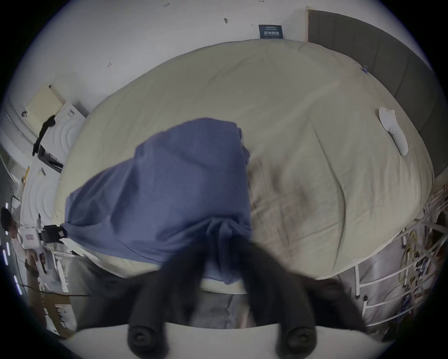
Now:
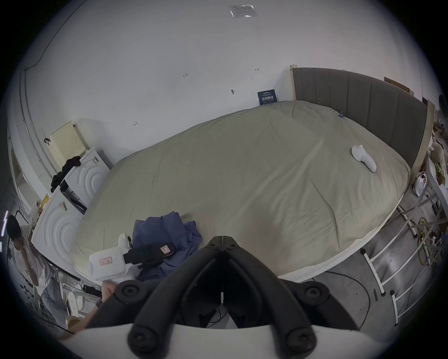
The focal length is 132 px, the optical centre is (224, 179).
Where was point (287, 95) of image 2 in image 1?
[297, 35]
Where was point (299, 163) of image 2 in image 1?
[297, 98]
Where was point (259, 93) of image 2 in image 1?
[260, 26]
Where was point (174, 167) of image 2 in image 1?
[130, 104]
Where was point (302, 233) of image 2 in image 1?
[273, 234]
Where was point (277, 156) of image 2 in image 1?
[262, 84]
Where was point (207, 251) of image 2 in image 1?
on the gripper
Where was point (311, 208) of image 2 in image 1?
[305, 182]
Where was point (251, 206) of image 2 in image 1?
hidden
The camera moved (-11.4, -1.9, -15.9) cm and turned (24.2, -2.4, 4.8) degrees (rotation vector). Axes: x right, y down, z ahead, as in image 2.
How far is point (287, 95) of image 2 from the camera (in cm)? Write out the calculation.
In image 1: (297, 35)
Lens distortion: too large to triangulate
Estimated depth ≈ 102.4 cm
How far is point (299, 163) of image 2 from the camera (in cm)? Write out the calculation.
In image 1: (297, 98)
Lens distortion: too large to triangulate
Estimated depth ≈ 41.2 cm
